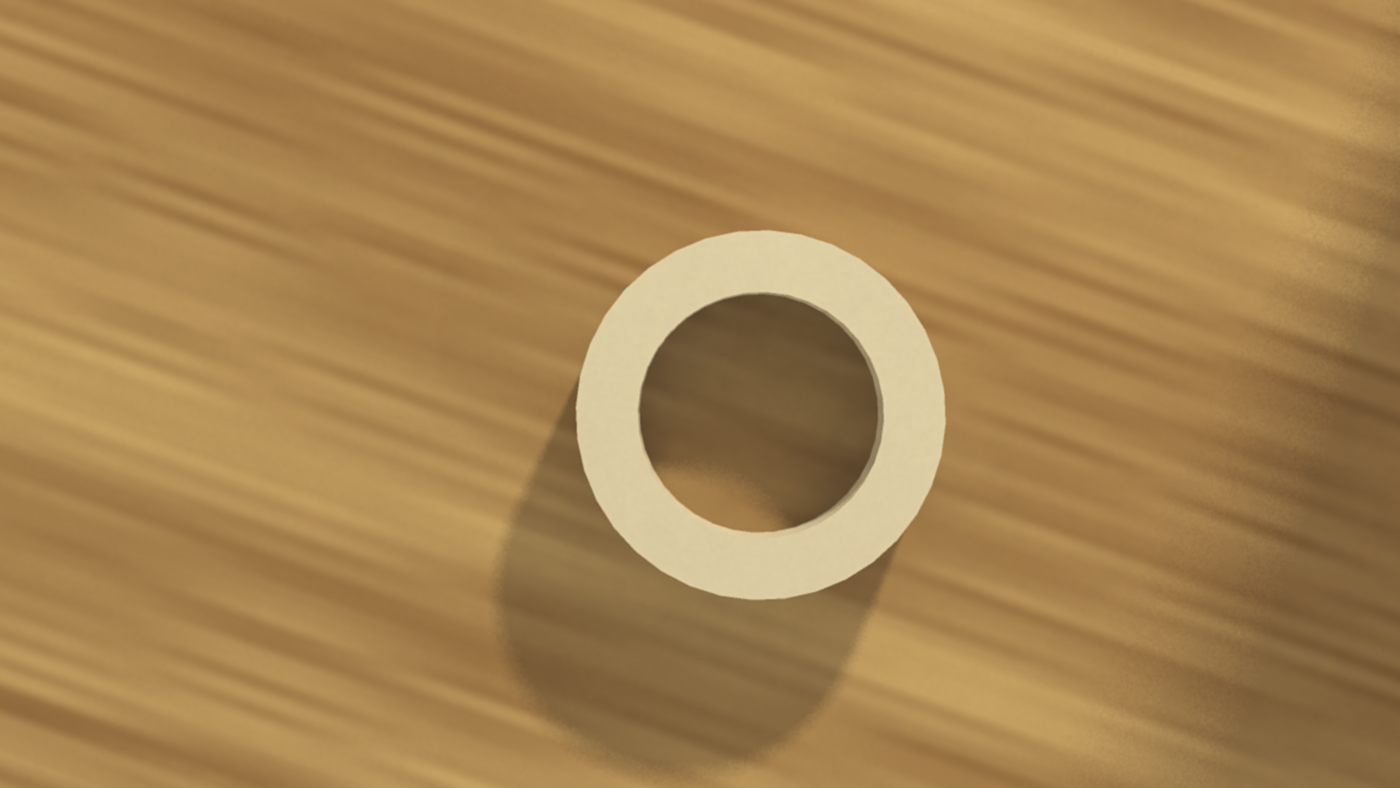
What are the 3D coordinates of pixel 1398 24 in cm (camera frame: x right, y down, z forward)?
(9.3, -4.9, 60.7)

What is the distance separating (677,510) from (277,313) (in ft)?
0.205

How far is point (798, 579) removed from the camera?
58.9cm

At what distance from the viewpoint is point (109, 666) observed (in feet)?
1.994

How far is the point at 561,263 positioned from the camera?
1.992 ft

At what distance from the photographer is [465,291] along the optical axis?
0.607 meters

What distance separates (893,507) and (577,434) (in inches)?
1.66

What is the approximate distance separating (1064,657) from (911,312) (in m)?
0.054

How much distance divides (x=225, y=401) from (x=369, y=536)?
26 mm

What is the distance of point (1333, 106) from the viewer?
0.607 metres

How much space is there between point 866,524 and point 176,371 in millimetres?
96

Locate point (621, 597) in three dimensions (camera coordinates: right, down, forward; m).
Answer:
(-0.011, 0.027, 0.608)

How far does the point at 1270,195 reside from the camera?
0.607m

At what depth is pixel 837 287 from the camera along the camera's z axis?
0.588m

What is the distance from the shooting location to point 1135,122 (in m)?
0.607

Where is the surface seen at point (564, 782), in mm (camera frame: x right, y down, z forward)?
(-18, 52, 608)

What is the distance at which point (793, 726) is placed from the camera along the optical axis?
0.608m

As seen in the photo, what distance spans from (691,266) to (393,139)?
4.8 cm
